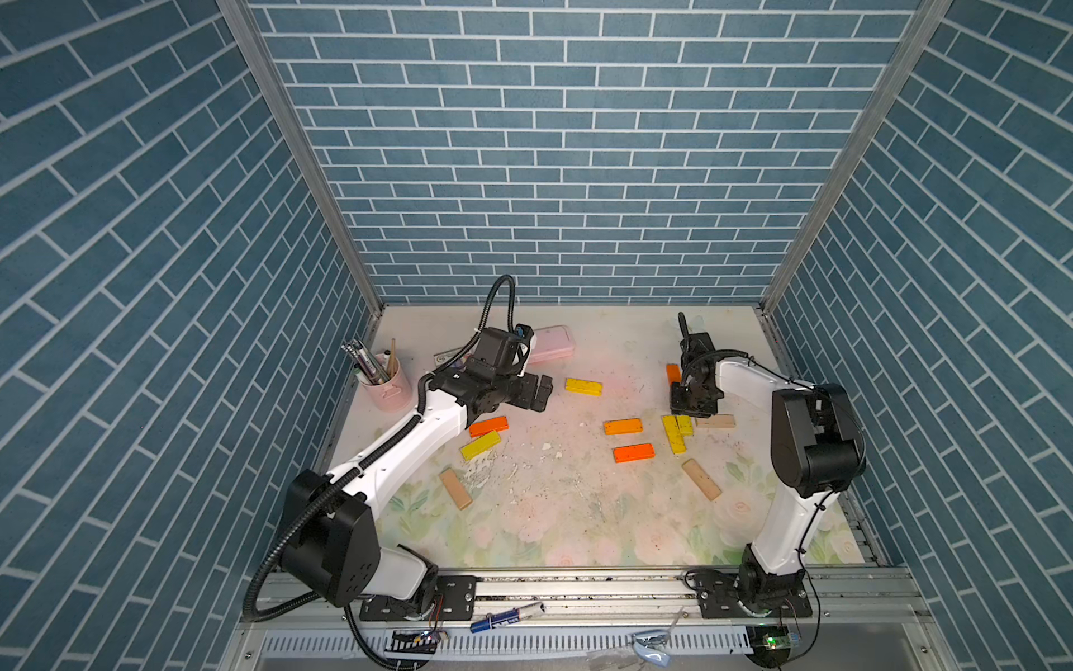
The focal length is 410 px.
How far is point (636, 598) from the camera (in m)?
0.769
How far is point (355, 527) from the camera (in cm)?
40.5
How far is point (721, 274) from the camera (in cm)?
119.1
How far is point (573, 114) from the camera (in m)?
0.853
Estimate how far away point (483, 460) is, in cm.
92.5
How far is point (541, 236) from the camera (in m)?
1.086
